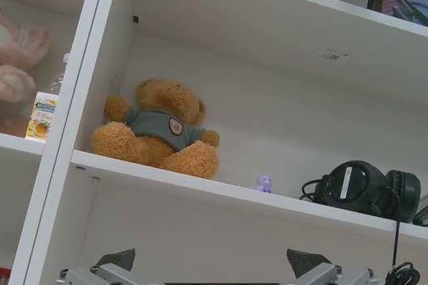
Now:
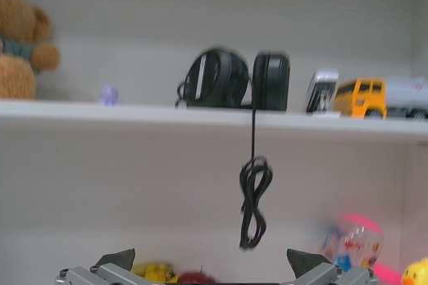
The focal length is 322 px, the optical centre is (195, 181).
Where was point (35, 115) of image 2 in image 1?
[232, 196]
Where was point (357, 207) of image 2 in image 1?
out of view
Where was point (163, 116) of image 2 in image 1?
[327, 214]
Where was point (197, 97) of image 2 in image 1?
[341, 198]
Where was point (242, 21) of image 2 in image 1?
[353, 133]
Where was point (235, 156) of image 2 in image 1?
[335, 245]
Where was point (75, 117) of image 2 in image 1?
[261, 203]
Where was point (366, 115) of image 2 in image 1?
out of view
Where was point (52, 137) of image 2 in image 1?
[186, 203]
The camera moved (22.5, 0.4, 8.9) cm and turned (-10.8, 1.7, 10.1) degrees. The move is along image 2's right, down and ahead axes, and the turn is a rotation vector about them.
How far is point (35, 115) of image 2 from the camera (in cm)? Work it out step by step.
In image 1: (232, 196)
Lens distortion: small
Corrected for the turn = (232, 196) rotated by (10.8, -1.7, -10.1) degrees = (219, 129)
Disparity in x = 219 - 35 = 184 px
Pixels from centre = 219 - 195 = 24 px
Depth = (focal length × move right - pixels from centre × move ahead) / disparity = (322 × 22.5 - 24 × 8.9) / 184 = (7245 - 213.6) / 184 = 7031.4 / 184 = 38.2 cm
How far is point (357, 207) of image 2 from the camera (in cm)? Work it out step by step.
In image 1: out of view, so can't triangulate
Depth by eye ≈ 70.7 cm
